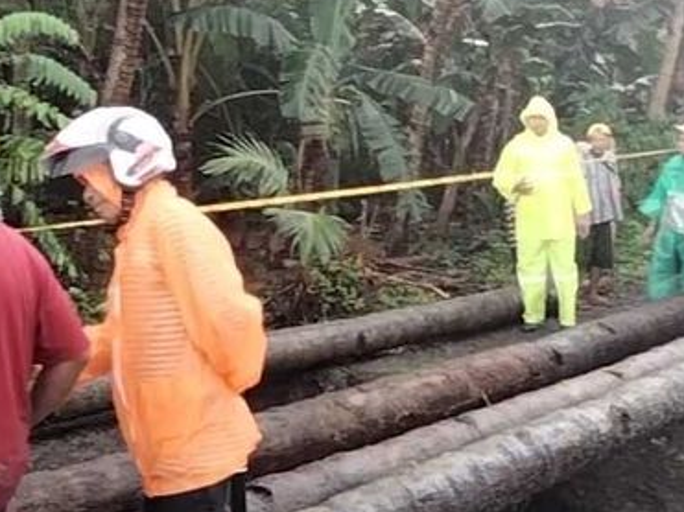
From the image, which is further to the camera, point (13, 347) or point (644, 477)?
point (644, 477)

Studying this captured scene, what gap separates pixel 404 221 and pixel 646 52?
18.5ft

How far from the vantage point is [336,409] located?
614 cm

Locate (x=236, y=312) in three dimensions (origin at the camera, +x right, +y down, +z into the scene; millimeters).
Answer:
(-270, 144, 3155)

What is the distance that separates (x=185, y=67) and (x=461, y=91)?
13.1ft

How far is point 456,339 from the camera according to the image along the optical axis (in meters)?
9.05

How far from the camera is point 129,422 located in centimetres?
325

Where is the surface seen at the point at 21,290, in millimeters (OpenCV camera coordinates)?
(-756, 80, 2873)

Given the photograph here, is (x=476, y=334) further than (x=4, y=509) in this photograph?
Yes

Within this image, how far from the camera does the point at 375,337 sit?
8.32 metres

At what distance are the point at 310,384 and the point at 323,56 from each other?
10.8 feet

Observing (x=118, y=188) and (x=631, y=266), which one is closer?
(x=118, y=188)

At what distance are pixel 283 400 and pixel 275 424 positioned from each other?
6.82 feet

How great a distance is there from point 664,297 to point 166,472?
23.4 feet

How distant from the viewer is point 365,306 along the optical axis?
9.95 m

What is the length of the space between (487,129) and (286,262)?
4366 millimetres

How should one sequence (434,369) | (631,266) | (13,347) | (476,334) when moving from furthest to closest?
(631,266), (476,334), (434,369), (13,347)

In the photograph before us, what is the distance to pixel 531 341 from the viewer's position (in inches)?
327

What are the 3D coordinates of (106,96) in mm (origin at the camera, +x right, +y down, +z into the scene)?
(-1777, -1201, 9190)

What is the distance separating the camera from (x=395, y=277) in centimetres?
1093

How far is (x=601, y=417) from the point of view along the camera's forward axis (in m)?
6.43

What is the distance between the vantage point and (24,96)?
7.55 metres

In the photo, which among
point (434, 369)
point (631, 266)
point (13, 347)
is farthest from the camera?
point (631, 266)
